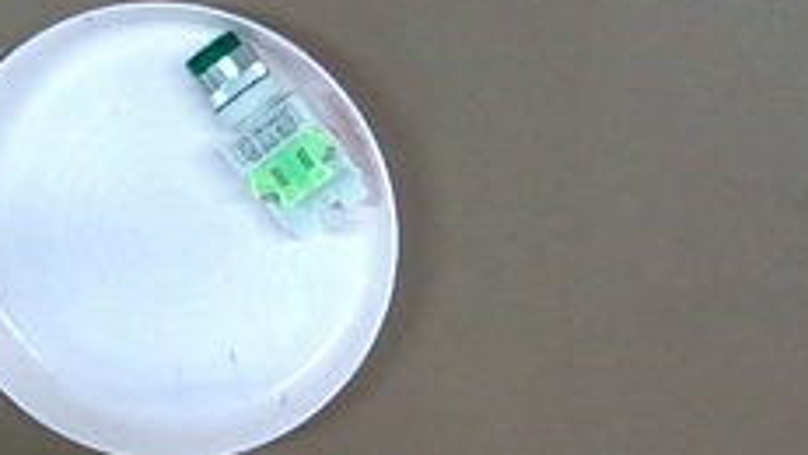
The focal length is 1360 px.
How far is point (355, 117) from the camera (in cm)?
52.8
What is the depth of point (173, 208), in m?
0.553
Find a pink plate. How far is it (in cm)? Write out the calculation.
Pixel: (127, 306)
Opposite edges: (0, 67), (332, 398)
Apparent size = √((332 - 0)² + (398 - 67)²) = 469 px
Real size ≈ 18.7 cm
Depth = focal length × real size / apparent size = 1360 × 18.7 / 469 = 54.2 cm
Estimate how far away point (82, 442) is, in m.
0.574
